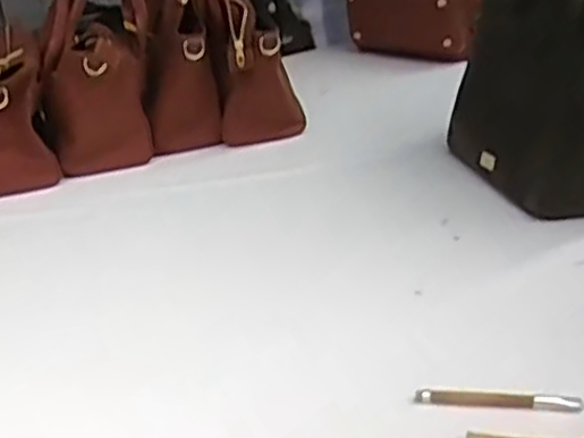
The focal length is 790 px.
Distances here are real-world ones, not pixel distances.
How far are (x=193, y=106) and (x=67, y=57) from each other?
17.5cm

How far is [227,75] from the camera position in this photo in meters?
1.066

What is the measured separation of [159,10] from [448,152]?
17.63 inches

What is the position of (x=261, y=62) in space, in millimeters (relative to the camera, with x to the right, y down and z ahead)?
(-40, -204, 1038)

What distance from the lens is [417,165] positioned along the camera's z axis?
967 mm

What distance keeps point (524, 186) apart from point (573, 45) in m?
0.172

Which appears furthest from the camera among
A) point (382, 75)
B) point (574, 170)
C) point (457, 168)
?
point (382, 75)

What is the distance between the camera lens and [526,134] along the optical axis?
0.870 meters

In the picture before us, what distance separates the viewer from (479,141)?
95.0 cm

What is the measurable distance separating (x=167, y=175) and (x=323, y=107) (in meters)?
0.288

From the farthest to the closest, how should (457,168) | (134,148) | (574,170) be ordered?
1. (134,148)
2. (457,168)
3. (574,170)

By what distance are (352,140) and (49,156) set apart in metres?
0.403

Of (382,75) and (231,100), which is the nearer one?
(231,100)

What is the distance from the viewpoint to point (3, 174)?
0.988m

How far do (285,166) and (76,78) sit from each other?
297 millimetres

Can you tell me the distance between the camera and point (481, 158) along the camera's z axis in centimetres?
93.4

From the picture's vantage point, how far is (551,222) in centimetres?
79.0

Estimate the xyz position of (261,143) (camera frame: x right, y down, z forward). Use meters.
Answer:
(-0.044, -0.107, 1.126)

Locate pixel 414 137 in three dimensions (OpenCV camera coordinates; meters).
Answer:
(0.157, -0.104, 1.028)

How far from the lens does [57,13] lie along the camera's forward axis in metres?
1.031

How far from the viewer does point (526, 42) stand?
0.862 meters

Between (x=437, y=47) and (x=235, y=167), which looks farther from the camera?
(x=437, y=47)
